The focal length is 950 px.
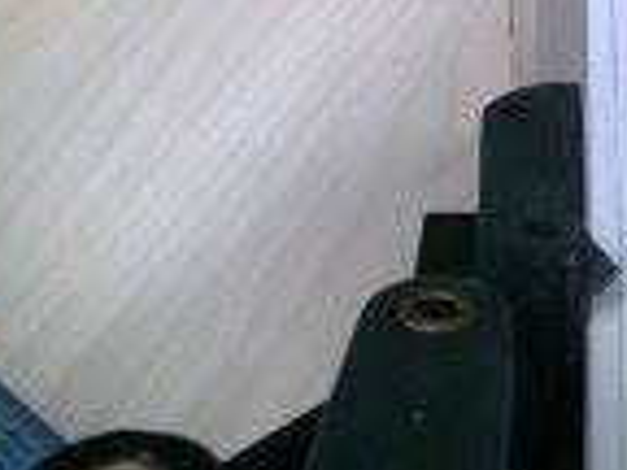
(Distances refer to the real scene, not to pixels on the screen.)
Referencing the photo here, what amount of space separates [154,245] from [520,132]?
0.267m

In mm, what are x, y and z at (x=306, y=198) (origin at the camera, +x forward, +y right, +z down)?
(350, -1, -14)

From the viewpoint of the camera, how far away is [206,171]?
0.360 metres

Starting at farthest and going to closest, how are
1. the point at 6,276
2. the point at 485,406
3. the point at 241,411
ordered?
1. the point at 6,276
2. the point at 241,411
3. the point at 485,406

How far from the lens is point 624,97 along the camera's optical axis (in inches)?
3.34

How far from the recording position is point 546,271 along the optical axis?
0.262 feet

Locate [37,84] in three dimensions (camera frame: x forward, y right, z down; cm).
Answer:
(38.2, -10.2, -5.8)

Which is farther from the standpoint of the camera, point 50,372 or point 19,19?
point 19,19

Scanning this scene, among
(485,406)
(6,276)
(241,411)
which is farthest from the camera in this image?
(6,276)

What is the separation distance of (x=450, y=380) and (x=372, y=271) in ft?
0.894

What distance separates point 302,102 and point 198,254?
67 mm

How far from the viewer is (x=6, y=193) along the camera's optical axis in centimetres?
37.2

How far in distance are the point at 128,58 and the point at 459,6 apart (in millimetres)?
128

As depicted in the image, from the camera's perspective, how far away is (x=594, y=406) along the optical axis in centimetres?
7.4

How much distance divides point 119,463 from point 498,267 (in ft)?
0.109

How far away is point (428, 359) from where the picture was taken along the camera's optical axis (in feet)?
0.227

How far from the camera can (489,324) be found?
72 mm

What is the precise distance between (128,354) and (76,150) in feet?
0.261

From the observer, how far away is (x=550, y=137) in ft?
0.323

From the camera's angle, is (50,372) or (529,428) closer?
(529,428)

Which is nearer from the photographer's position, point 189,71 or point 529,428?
point 529,428

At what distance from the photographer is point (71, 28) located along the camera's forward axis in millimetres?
386

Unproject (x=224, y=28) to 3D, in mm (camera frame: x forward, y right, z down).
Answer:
(374, -33, -80)
